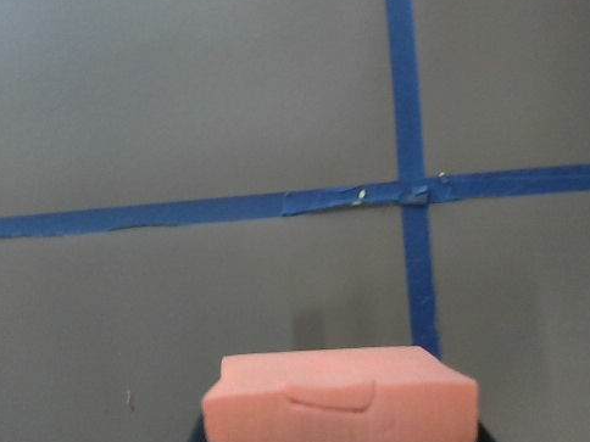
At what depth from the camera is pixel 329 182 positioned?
0.717 feet

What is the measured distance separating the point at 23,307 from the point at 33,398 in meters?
0.037

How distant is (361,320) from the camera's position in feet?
0.697

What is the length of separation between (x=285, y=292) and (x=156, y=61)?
0.358 ft

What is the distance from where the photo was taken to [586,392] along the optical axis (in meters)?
0.199

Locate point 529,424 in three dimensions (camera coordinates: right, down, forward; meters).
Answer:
(0.083, 0.072, 0.201)

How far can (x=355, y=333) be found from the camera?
0.698 feet

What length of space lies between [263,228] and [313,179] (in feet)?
0.089

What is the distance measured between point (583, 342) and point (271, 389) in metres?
0.130

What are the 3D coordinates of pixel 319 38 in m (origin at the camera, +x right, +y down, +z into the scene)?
(0.010, -0.072, 0.223)

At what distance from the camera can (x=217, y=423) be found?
0.409 ft

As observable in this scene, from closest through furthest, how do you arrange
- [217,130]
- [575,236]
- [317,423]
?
[317,423] → [575,236] → [217,130]

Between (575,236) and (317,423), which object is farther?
(575,236)

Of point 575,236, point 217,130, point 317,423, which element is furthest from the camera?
point 217,130

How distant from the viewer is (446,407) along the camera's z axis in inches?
5.05

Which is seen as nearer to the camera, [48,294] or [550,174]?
[550,174]

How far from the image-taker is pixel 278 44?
22.5 cm

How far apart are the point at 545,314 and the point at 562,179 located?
0.049 m

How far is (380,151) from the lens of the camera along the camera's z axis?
0.216 metres

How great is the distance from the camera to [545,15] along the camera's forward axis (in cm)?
21.0

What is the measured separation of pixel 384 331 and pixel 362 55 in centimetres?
10.6

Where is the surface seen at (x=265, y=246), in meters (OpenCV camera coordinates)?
(-0.012, 0.010, 0.221)

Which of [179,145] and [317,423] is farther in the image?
[179,145]
